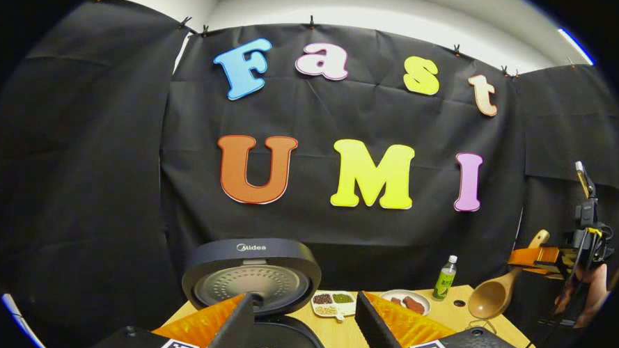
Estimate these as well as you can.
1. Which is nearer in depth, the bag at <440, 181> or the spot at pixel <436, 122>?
The camera can't see the bag from here.
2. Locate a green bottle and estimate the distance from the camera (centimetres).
<444, 279>, 57.1 cm
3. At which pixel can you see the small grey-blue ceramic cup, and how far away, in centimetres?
The camera can't see the small grey-blue ceramic cup from here.
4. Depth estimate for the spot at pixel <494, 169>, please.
Roughly 74.2 cm.
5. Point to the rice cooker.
<265, 339>
